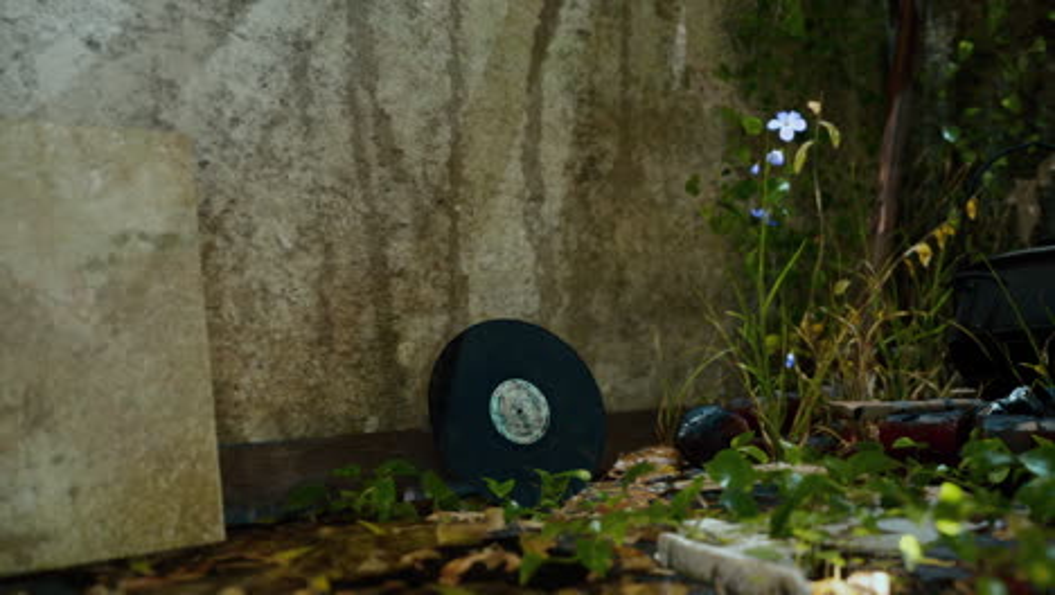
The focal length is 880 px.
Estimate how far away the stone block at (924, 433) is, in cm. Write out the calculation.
Edges: (877, 434), (976, 425)
Physical size ≈ 25.0 cm
Apparent size = sqrt((976 - 877)^2 + (434 - 425)^2) = 99 px
Depth = focal length * physical size / apparent size = 880 * 25.0 / 99 = 222.2 cm
